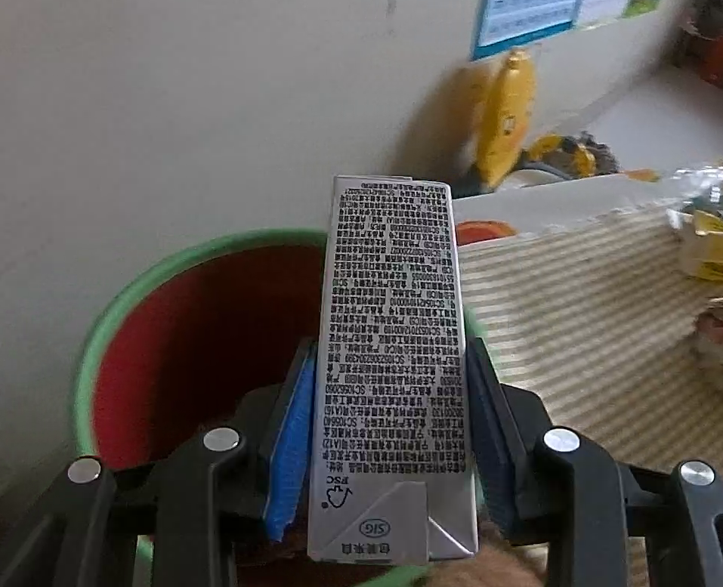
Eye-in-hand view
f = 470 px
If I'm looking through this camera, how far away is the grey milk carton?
Close to 114mm.

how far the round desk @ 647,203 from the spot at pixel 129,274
No round desk in view, so I can't say.

